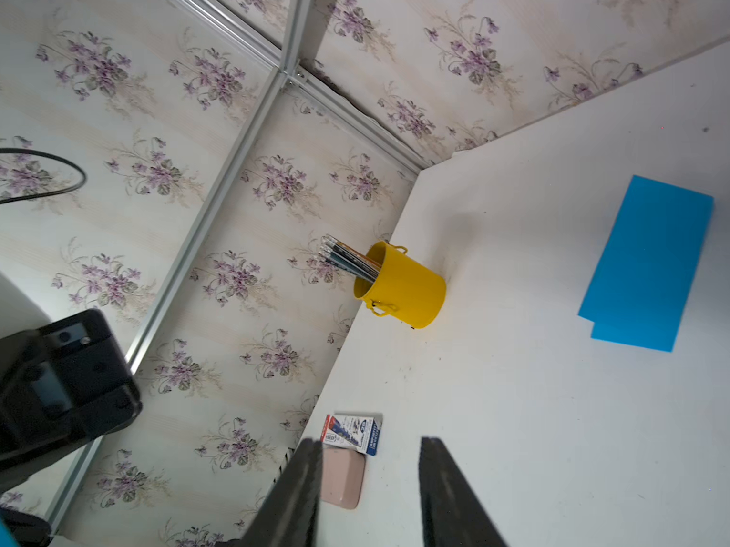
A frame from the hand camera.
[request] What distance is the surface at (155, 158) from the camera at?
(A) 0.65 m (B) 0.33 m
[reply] A
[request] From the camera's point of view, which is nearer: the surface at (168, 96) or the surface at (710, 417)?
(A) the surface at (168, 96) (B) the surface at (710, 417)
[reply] B
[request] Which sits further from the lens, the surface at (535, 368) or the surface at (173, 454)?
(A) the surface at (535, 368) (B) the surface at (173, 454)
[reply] B
